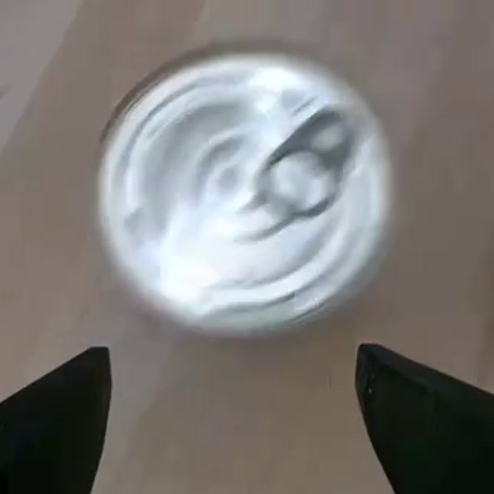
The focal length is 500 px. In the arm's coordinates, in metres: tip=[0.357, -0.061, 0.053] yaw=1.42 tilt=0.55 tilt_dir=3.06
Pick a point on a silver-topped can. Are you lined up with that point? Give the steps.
Silver-topped can: pixel (247, 166)
Going straight down, the gripper lands at: (226, 369)
Offset right in the image ~ 0.006 m
Offset up in the image ~ 0.056 m
Image right, in the arm's axes = (cos(yaw), sin(yaw)) = (cos(1.42), sin(1.42)) = (0.150, 0.989)
Image up, in the arm's axes = (-sin(yaw), cos(yaw)) = (-0.989, 0.150)
Move = offset right * image right + offset up * image up = 0.006 * (0.150, 0.989) + 0.056 * (-0.989, 0.150) = (-0.054, 0.014) m
New position = tip + move = (0.357, -0.061) + (-0.054, 0.014) = (0.303, -0.047) m
Distance to move = sqrt((-0.054)**2 + 0.014**2) = 0.056 m
Lined up (within 0.02 m)? 0.056 >= 0.02, so no
